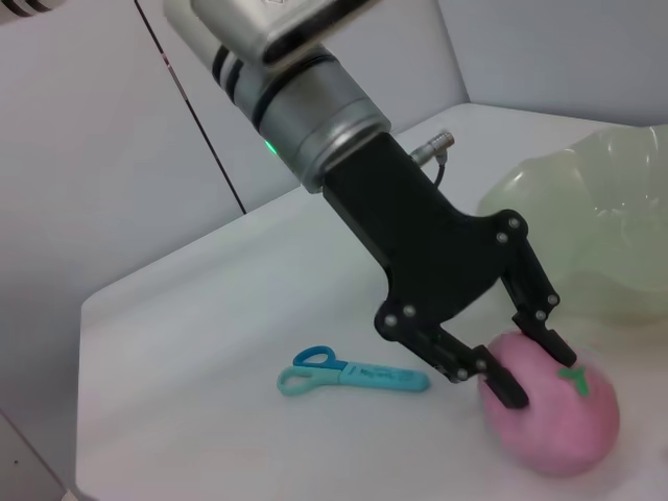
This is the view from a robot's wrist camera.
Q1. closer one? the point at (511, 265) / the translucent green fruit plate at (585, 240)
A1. The point at (511, 265)

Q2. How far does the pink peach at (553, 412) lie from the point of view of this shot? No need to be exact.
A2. 30 centimeters

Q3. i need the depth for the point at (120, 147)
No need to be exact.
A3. 79 centimeters

